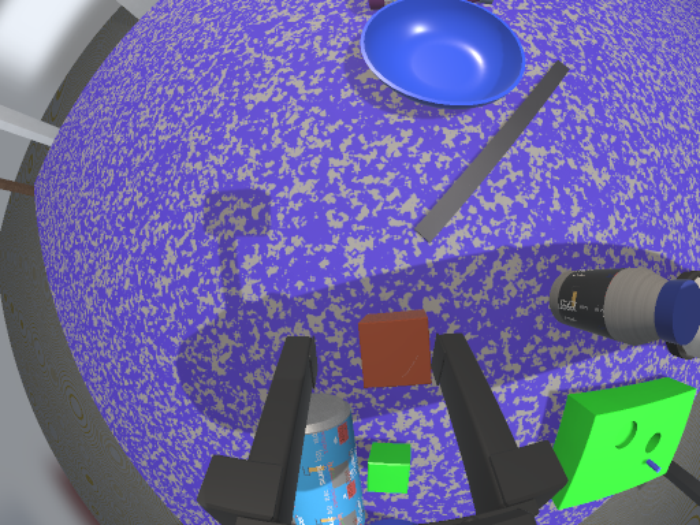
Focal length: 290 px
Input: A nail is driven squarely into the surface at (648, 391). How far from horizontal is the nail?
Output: Roughly 0 degrees.
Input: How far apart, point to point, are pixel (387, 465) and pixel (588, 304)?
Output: Roughly 17 cm.
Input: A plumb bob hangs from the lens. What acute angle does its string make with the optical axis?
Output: Roughly 11 degrees.
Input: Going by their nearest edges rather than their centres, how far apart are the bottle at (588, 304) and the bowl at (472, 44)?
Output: Roughly 14 cm.
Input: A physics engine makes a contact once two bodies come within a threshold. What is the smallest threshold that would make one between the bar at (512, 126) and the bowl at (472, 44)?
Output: Roughly 2 cm.
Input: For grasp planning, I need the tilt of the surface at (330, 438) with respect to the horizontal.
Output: Roughly 46 degrees.
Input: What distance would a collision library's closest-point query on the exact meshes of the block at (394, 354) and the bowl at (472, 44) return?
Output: Roughly 14 cm.
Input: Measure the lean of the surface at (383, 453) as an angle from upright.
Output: Roughly 0 degrees.
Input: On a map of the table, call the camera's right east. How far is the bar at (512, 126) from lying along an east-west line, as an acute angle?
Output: Roughly 47 degrees.
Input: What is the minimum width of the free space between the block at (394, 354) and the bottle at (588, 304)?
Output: Roughly 10 cm.
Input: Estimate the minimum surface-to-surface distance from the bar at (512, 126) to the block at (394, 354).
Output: Roughly 5 cm.
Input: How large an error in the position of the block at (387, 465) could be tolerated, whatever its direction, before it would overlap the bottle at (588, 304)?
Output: Roughly 15 cm.
